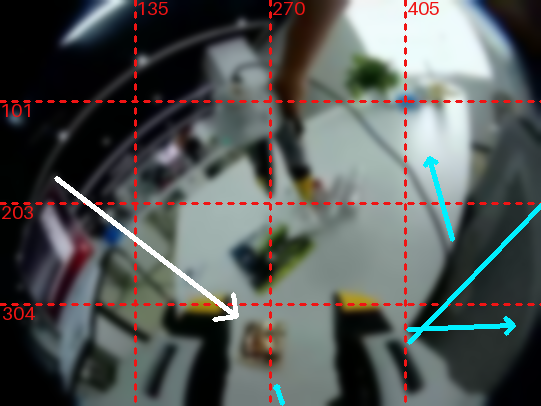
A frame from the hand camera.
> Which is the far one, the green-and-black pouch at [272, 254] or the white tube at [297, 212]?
Probably the white tube.
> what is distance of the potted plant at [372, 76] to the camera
Around 71.4 centimeters.
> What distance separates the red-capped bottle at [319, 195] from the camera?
33.0 centimeters, roughly.
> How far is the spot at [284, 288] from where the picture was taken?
The spot at [284, 288] sits about 22.7 centimeters away.
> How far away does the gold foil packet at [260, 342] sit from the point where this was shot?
Roughly 16.9 centimeters from the viewpoint.
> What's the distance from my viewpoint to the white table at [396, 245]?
19.3 centimeters from the camera.
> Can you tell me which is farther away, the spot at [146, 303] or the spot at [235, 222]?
That's the spot at [146, 303].
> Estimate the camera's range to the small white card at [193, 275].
About 33.9 centimeters.
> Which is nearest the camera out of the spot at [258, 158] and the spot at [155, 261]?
The spot at [258, 158], I think.
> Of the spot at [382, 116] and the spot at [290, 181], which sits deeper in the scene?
The spot at [382, 116], it's more distant.
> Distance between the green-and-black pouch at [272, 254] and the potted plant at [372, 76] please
Roughly 113.1 centimeters in a straight line.
